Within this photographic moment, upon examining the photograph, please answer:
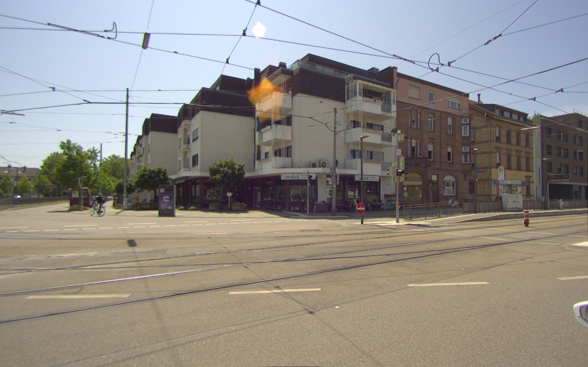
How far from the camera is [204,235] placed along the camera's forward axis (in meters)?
10.8

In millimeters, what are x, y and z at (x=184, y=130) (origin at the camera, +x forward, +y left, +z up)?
(37799, 14015, 6718)

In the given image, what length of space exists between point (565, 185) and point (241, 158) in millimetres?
63592

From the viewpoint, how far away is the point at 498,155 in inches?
1756

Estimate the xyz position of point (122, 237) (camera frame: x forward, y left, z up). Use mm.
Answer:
(10199, 5882, -1681)

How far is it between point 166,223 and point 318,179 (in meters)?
15.1

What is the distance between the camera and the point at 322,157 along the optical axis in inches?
1072

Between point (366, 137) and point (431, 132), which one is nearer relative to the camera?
point (366, 137)

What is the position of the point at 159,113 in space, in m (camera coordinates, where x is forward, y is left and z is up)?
(42.66, 19.37, 9.88)

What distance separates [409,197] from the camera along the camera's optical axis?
33483mm

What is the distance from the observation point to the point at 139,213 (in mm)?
23747

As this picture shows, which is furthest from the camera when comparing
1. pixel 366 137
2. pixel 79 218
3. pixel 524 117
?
pixel 524 117

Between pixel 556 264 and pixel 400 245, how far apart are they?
3.57m

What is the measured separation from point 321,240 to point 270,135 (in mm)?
18124

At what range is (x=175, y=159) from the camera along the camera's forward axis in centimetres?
4358

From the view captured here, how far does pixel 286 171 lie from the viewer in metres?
26.0

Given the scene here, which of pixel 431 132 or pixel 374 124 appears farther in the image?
pixel 431 132

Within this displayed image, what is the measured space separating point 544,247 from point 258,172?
75.8ft

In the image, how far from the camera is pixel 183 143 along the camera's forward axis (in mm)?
35799

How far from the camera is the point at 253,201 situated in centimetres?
3464

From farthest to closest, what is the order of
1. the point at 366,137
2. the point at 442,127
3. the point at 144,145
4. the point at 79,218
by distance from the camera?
the point at 144,145 > the point at 442,127 > the point at 366,137 > the point at 79,218

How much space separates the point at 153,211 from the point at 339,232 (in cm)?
1813

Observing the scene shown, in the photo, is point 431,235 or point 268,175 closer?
point 431,235
